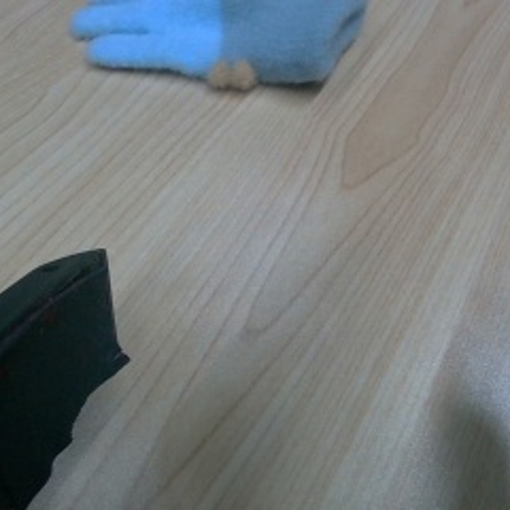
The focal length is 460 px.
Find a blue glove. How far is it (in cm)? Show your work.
Location: (239, 43)
Endpoints: (90, 44), (351, 44)
Apparent size = 351 - 90 = 261 px
Physical size ≈ 11.0 cm
Distance = focal length · physical size / apparent size = 460 · 11.0 / 261 = 19.4 cm
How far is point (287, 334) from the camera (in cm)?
12.3
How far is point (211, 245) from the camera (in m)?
0.141
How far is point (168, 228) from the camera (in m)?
0.145
